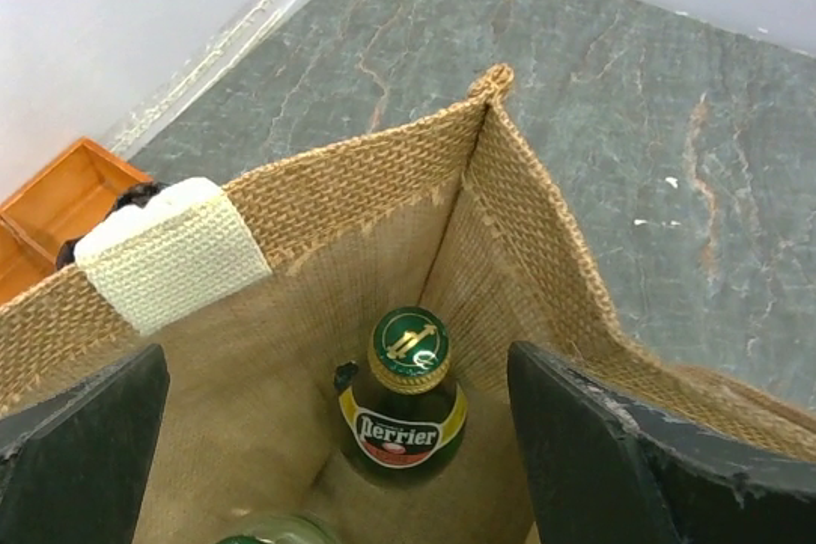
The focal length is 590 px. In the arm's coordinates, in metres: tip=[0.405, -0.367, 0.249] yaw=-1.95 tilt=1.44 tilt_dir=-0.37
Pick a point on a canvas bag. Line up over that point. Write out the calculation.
Canvas bag: pixel (262, 279)
Where the gripper would land: (390, 518)
Gap right in the picture ≈ -0.020 m
Gap up in the picture ≈ 0.024 m
Picture right, in the arm's axes = (cos(yaw), sin(yaw)) = (cos(-1.95), sin(-1.95)) = (-0.370, -0.929)
Picture up, in the arm's axes = (-sin(yaw), cos(yaw)) = (0.929, -0.370)
Move = gap right · picture right + gap up · picture up = -0.020 · (-0.370, -0.929) + 0.024 · (0.929, -0.370) = (0.030, 0.010) m
Goal = tip + move = (0.405, -0.367) + (0.030, 0.010) = (0.435, -0.357) m
Distance to move = √(0.030² + 0.010²) = 0.032 m
Lined up before the move (within 0.02 m)? 0.032 ≥ 0.02, so no
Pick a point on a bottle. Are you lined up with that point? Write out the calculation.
Bottle: pixel (402, 407)
Where the gripper would land: (390, 518)
Gap right in the picture ≈ 0.014 m
Gap up in the picture ≈ 0.013 m
Picture right, in the arm's axes = (cos(yaw), sin(yaw)) = (cos(-1.95), sin(-1.95)) = (-0.370, -0.929)
Picture up, in the arm's axes = (-sin(yaw), cos(yaw)) = (0.929, -0.370)
Move = gap right · picture right + gap up · picture up = 0.014 · (-0.370, -0.929) + 0.013 · (0.929, -0.370) = (0.007, -0.018) m
Goal = tip + move = (0.405, -0.367) + (0.007, -0.018) = (0.412, -0.385) m
Distance to move = √(0.007² + (-0.018)²) = 0.019 m
Lined up (within 0.02 m)? 0.019 < 0.02, so yes
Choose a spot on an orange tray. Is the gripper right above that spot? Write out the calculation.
Orange tray: pixel (5, 256)
Where the gripper would land: (390, 518)
Gap right in the picture ≈ -0.279 m
Gap up in the picture ≈ 0.189 m
Picture right, in the arm's axes = (cos(yaw), sin(yaw)) = (cos(-1.95), sin(-1.95)) = (-0.370, -0.929)
Picture up, in the arm's axes = (-sin(yaw), cos(yaw)) = (0.929, -0.370)
Move = gap right · picture right + gap up · picture up = -0.279 · (-0.370, -0.929) + 0.189 · (0.929, -0.370) = (0.279, 0.189) m
Goal = tip + move = (0.405, -0.367) + (0.279, 0.189) = (0.684, -0.178) m
Distance to move = √(0.279² + 0.189²) = 0.337 m
Lined up (within 0.02 m)? 0.337 ≥ 0.02, so no
